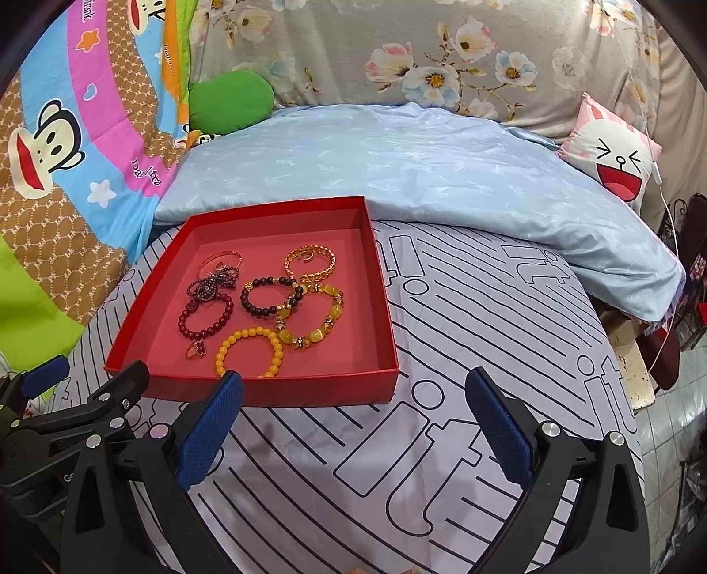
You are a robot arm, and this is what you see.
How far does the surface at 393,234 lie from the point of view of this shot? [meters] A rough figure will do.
Around 0.34 meters

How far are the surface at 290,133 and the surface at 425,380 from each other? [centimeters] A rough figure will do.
Around 72 centimeters

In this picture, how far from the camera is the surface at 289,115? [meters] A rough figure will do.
Around 0.80 meters

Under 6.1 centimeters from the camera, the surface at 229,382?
Nope

